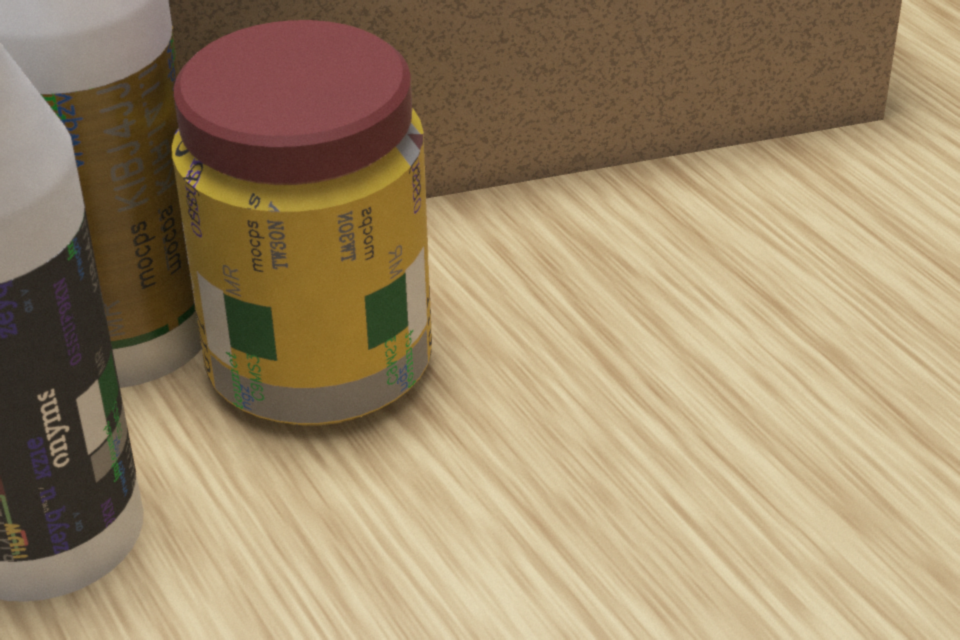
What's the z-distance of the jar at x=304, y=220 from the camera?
Roughly 17.5 inches
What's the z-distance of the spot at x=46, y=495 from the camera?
Roughly 16.8 inches
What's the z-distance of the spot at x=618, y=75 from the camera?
Roughly 22.6 inches
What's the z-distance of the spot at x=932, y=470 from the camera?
Roughly 18.9 inches
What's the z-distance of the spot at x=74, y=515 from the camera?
Roughly 17.1 inches
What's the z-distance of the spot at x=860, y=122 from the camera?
Roughly 24.3 inches
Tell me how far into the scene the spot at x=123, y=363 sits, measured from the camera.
Roughly 19.9 inches
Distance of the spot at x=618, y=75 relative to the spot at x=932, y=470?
Roughly 6.9 inches
